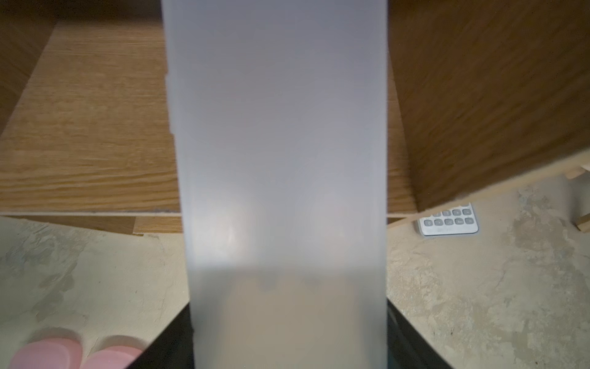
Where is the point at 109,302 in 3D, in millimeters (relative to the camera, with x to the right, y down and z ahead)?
(-247, 151, 281)

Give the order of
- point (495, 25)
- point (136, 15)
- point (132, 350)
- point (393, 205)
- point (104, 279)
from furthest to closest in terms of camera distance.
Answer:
point (104, 279), point (132, 350), point (136, 15), point (393, 205), point (495, 25)

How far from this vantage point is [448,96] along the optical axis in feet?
0.35

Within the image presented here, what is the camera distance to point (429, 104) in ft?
0.40

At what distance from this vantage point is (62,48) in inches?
7.25

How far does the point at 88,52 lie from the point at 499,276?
52.7 centimetres

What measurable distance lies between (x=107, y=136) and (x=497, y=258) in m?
0.47

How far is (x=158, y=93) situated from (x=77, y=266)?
0.30 meters

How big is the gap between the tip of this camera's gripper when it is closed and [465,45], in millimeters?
137

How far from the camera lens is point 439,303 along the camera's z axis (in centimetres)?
27.4

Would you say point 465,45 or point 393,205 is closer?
point 465,45

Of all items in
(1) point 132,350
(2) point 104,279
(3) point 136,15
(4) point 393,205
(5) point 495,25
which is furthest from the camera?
(2) point 104,279

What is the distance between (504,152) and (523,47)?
1.34 inches

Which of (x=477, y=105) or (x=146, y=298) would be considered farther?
(x=146, y=298)

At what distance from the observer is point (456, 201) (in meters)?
0.10

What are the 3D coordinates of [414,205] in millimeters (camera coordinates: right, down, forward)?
(78, 13, 131)

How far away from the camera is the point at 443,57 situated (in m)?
0.11

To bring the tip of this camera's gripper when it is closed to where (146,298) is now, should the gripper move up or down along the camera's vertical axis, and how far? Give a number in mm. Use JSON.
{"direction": "down", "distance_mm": 95}

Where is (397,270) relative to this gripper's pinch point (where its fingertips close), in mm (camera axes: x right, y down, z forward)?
(147, 61, 193)

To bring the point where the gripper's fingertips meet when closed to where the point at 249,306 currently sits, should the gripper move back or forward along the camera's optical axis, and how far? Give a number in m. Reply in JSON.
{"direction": "back", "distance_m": 0.029}

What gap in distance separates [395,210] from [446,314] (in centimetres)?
24.3

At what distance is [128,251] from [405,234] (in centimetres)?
40.5

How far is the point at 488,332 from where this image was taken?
0.864 ft

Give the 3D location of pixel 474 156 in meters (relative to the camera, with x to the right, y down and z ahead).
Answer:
(0.082, -0.011, 0.092)

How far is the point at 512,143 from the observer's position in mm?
76

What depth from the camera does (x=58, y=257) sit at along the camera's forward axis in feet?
0.99
